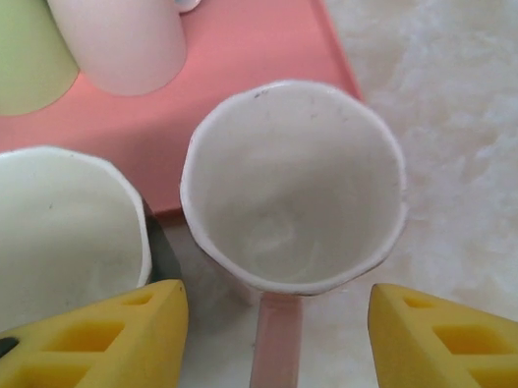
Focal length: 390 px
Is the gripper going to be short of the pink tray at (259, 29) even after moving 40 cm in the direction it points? No.
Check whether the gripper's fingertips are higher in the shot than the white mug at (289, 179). No.
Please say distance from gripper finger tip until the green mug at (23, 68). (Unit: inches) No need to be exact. 9 in.
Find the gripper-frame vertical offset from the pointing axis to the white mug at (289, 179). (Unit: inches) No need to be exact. 1 in down.
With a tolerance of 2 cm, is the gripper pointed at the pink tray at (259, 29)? No.
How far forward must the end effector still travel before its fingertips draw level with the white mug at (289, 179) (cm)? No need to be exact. 10 cm.
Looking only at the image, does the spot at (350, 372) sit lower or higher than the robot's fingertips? Lower.
